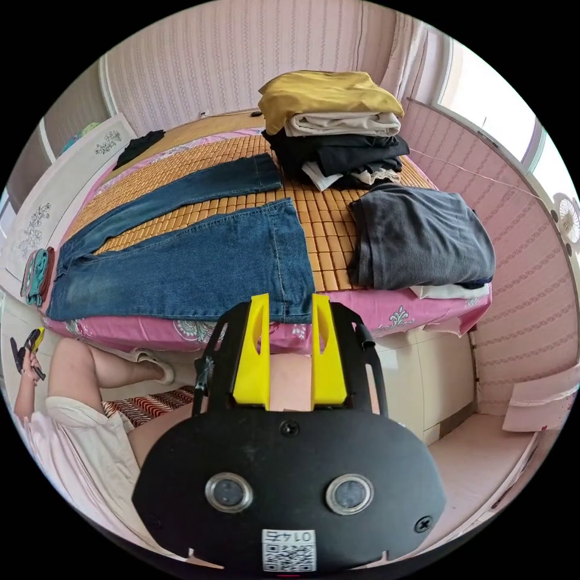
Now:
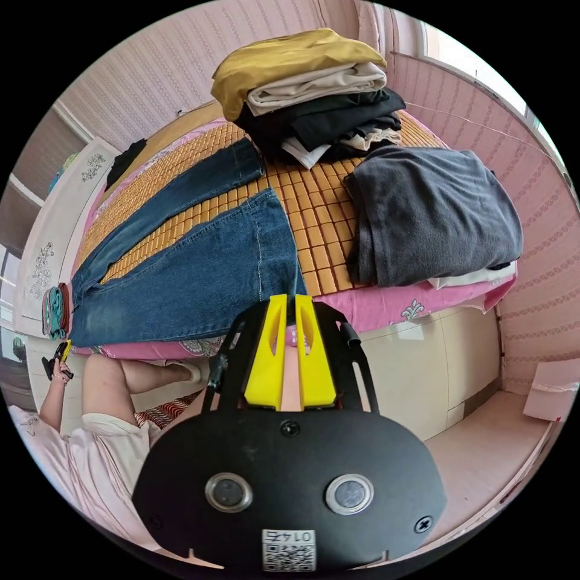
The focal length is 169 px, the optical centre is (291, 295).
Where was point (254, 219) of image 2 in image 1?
[271, 220]
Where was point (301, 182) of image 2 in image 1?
[313, 200]
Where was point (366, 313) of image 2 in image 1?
[360, 313]
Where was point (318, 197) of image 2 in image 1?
[326, 215]
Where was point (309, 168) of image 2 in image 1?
[321, 191]
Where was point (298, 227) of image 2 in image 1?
[308, 235]
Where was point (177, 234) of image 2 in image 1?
[190, 221]
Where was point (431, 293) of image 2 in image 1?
[415, 302]
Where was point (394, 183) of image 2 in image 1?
[392, 211]
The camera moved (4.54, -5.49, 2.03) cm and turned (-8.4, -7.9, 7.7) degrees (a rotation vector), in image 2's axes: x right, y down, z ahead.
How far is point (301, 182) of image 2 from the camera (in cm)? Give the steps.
Match in image 1: (313, 200)
Lens distortion: too large to triangulate
Estimated depth ~ 29.6 cm
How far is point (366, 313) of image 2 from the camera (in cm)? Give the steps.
Match in image 1: (360, 313)
Lens distortion: small
Without the rotation = (360, 313) rotated by (8.4, 7.9, -7.7) degrees = (389, 277)
Shift in y = 277 - 313 = -36 px
Pixels from centre = 277 - 295 = -18 px
Depth = (focal length * move down - pixels from centre * move ahead) / shift = (169 * (-5.49) - (-18) * 2.03) / (-36) = (-927.81 - (-36.54)) / (-36) = -891.27 / (-36) = 24.8 cm
